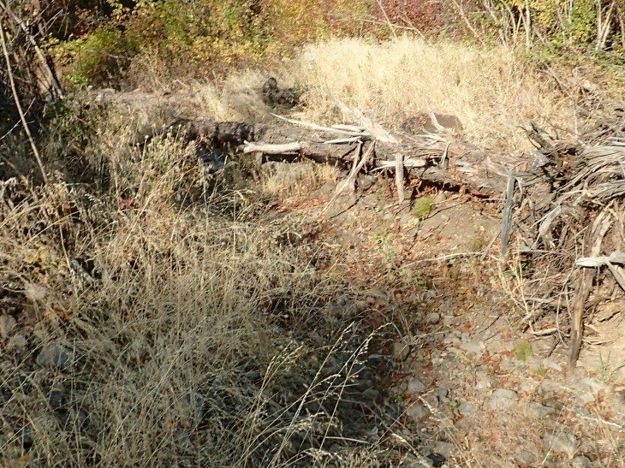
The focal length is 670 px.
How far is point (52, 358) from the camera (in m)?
3.57
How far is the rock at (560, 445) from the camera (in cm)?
317.8
